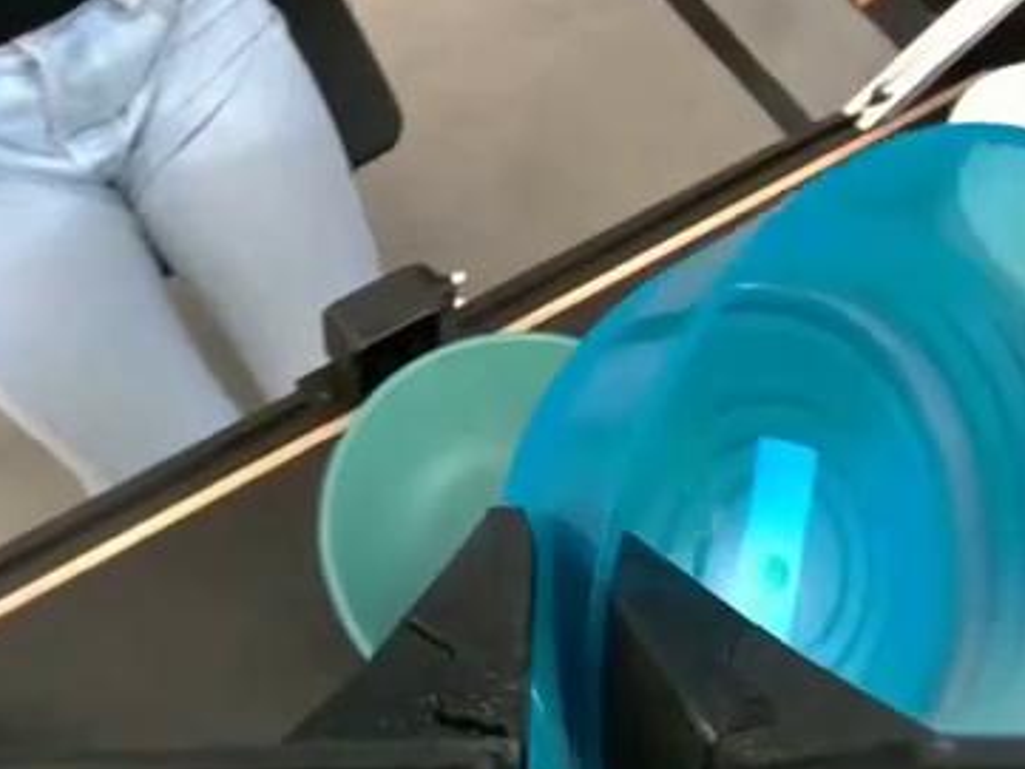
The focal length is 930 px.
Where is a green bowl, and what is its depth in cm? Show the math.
Pixel: (413, 486)
Endpoints: (323, 583), (527, 335)
Apparent span = √((527 - 323)² + (583 - 335)²) = 321 px
Physical span ≈ 12.3 cm
Distance from the camera = focal length · physical span / apparent span = 930 · 12.3 / 321 = 35.6 cm
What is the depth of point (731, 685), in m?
0.065
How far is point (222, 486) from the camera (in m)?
0.402
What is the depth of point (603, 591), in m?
0.084
